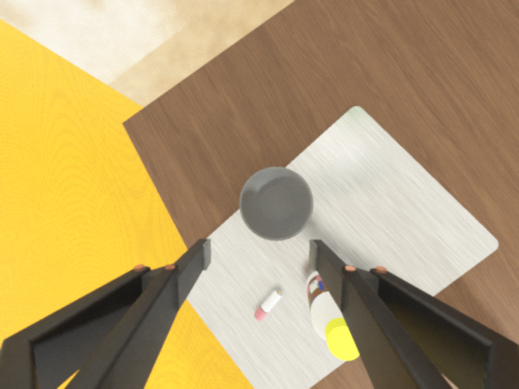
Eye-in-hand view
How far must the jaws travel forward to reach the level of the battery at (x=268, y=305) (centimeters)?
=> Roughly 12.4 centimeters
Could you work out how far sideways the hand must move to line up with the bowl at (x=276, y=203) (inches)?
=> 0.9 inches right
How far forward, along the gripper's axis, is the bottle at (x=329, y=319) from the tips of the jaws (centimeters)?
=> Roughly 3.6 centimeters
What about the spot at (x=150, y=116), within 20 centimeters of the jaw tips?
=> No
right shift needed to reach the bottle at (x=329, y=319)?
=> Yes
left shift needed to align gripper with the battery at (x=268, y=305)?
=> No
